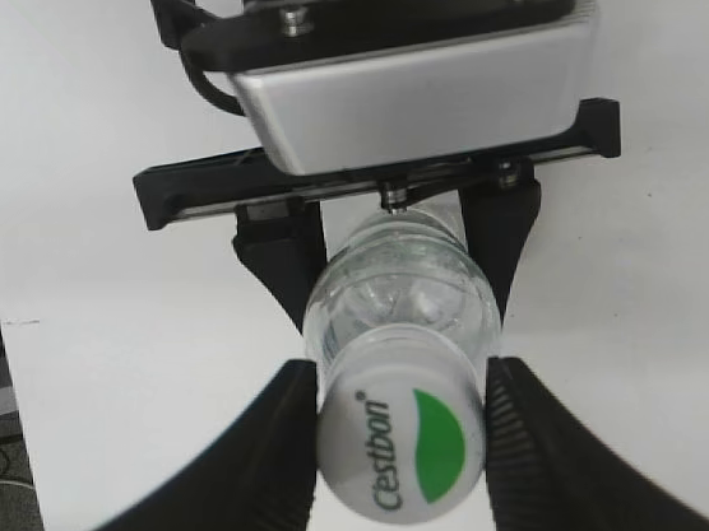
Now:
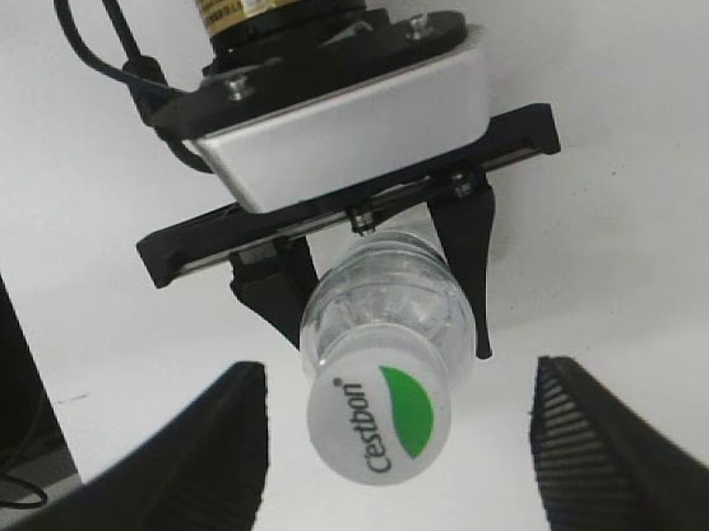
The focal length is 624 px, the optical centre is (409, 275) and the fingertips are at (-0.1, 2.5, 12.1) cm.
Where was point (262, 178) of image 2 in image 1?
[304, 134]
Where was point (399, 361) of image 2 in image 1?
[437, 387]
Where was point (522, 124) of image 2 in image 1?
[583, 119]
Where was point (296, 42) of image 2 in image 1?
out of view
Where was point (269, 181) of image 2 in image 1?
[312, 138]
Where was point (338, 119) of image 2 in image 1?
[408, 79]
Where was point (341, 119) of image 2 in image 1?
[411, 79]
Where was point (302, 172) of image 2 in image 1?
[353, 134]
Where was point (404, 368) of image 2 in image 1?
[442, 398]
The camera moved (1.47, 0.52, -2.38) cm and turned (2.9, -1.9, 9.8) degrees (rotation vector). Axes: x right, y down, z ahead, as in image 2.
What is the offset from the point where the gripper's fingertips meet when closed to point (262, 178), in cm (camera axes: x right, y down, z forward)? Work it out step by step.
Same point in image 1: (304, 134)
Lens distortion: small
Without the rotation = (304, 134) rotated by (-2.9, 1.9, -9.8) degrees = (307, 185)
Disparity in x = 307 - 262 = 45 px
Pixels from centre = 307 - 409 = -102 px
Depth = (focal length · move right - pixels from centre · move ahead) / disparity = (624 · 1.47 - (-102) · (-2.38)) / 45 = (917.28 - 242.76) / 45 = 674.52 / 45 = 15.0 cm
Right of the camera = (x - centre x) · depth / focal length = (262 - 409) · 15.0 / 624 = -3.5 cm
Down from the camera = (y - centre y) · depth / focal length = (178 - 275) · 15.0 / 624 = -2.3 cm
From the fingertips = (right, down, depth) - fingertips = (-3.5, -2.3, 15.0) - (-0.1, 2.5, 12.1) = (-3.4, -4.8, 2.9) cm
Between the fingers? no
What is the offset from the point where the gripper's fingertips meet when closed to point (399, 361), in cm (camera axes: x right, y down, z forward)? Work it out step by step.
Same point in image 1: (437, 387)
Lens distortion: small
Without the rotation = (437, 387) rotated by (-2.9, 1.9, -9.8) degrees = (480, 412)
Disparity in x = 480 - 399 = 81 px
Pixels from centre = 480 - 409 = 71 px
Depth = (focal length · move right - pixels from centre · move ahead) / disparity = (624 · 1.47 - 71 · (-2.38)) / 81 = (917.28 - (-168.98)) / 81 = 1086.26 / 81 = 13.4 cm
Right of the camera = (x - centre x) · depth / focal length = (399 - 409) · 13.4 / 624 = -0.2 cm
Down from the camera = (y - centre y) · depth / focal length = (361 - 275) · 13.4 / 624 = 1.8 cm
From the fingertips = (right, down, depth) - fingertips = (-0.2, 1.8, 13.4) - (-0.1, 2.5, 12.1) = (-0.1, -0.7, 1.3) cm
Between the fingers? no
